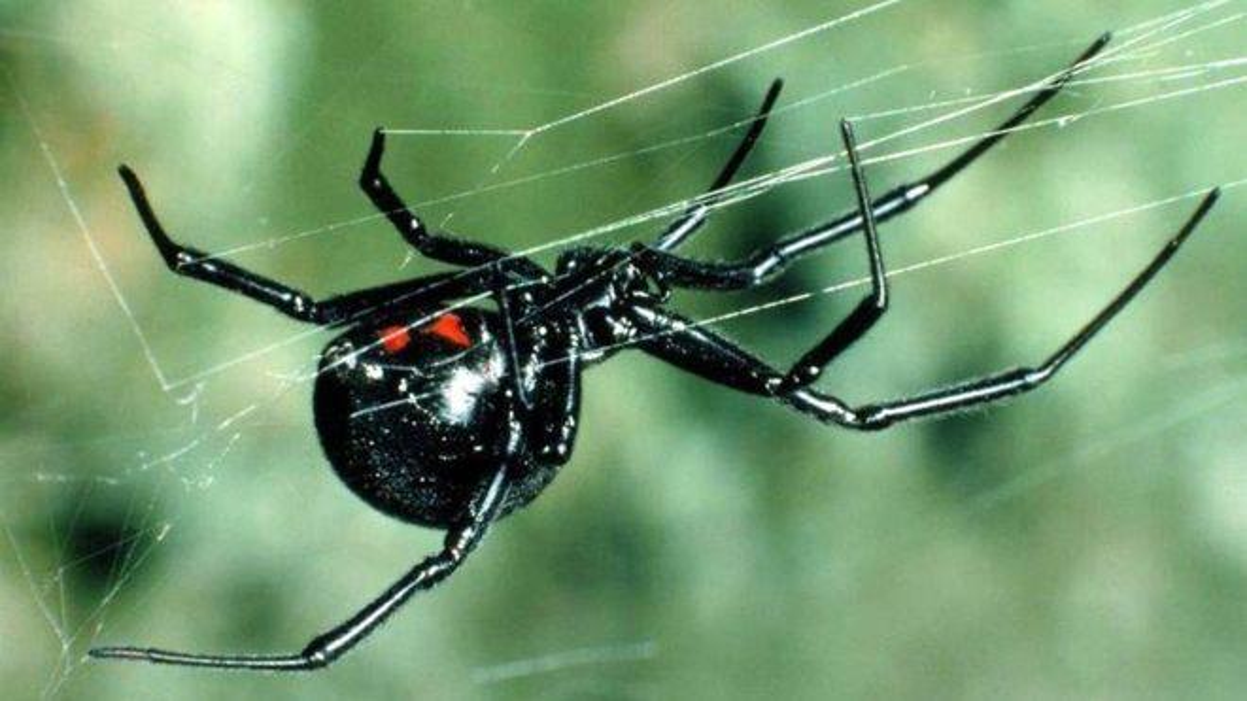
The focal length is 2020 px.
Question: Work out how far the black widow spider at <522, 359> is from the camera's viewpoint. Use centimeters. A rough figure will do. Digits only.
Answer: 7

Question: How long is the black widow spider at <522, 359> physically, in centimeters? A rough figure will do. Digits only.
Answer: 4

